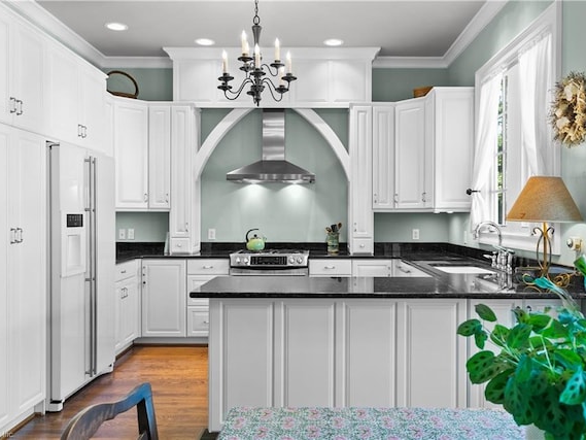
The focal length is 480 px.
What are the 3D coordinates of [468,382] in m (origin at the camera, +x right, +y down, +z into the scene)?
(0.91, 0.84, 2.46)

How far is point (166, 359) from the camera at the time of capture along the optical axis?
450 centimetres

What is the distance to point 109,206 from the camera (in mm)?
3921

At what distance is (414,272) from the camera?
415 centimetres

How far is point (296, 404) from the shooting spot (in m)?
2.49

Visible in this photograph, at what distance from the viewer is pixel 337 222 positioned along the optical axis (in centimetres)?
540

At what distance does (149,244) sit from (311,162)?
2.02 meters

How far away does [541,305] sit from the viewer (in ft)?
7.85

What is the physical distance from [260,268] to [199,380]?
1.31 meters

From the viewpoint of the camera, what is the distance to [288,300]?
247 cm

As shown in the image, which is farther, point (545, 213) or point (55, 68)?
point (55, 68)

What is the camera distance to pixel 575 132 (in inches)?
98.6

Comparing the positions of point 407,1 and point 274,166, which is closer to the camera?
point 407,1

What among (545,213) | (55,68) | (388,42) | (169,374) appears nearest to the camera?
(545,213)

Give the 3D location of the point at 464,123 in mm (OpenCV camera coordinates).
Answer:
(1586, -893, 4390)

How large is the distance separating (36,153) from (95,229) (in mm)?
763

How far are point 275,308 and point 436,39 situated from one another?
344cm

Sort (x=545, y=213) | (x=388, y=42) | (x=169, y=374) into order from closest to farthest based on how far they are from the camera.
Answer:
(x=545, y=213) → (x=169, y=374) → (x=388, y=42)

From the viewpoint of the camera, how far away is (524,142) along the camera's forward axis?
126 inches

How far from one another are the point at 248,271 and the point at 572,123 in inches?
124

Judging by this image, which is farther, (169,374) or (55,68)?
(169,374)

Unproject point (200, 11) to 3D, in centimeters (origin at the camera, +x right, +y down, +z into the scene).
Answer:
(-79, -176, 411)

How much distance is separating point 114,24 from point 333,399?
12.3 feet
